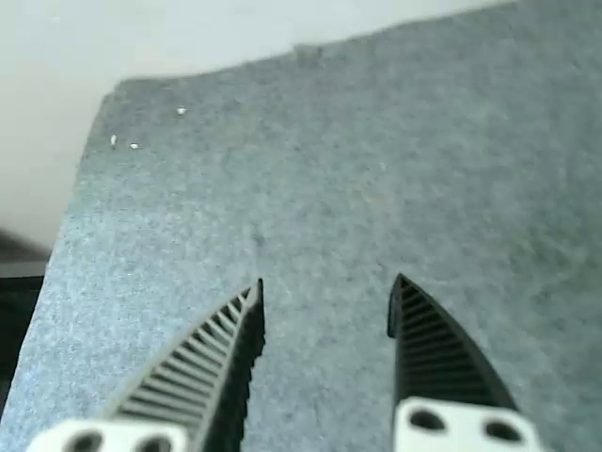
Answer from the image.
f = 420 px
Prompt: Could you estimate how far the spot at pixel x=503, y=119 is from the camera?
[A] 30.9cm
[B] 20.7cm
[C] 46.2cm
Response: A

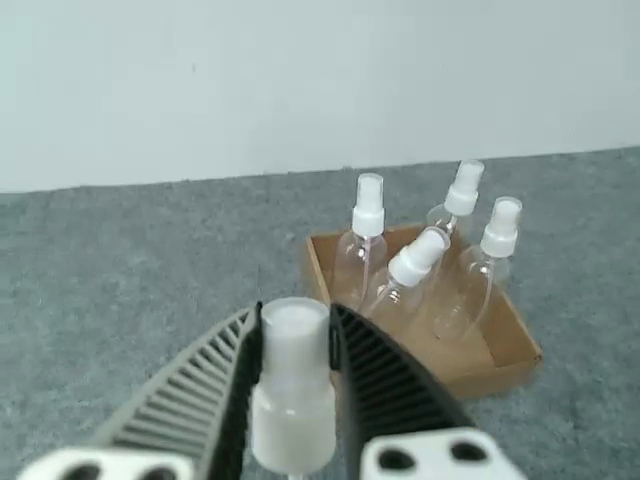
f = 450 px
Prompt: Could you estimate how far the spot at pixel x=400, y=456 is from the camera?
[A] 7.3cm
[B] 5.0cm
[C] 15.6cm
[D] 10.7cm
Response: A

